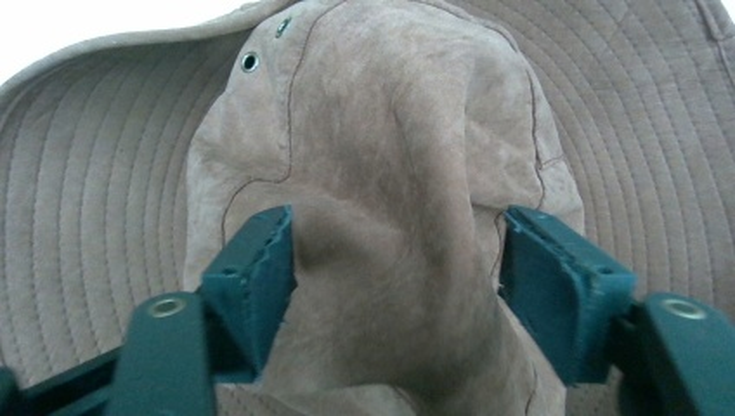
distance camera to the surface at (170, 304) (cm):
7.0
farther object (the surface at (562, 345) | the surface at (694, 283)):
surface at (694, 283)
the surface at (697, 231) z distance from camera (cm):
21.2
